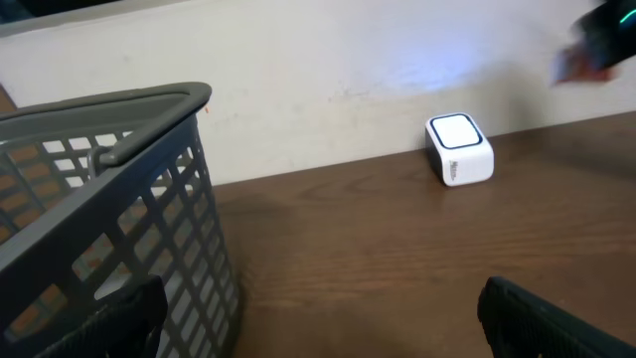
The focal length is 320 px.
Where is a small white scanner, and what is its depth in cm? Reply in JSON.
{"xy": [458, 147], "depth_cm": 54.2}
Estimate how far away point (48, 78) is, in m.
0.595
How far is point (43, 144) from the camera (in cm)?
35.4
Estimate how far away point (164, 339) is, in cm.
23.5
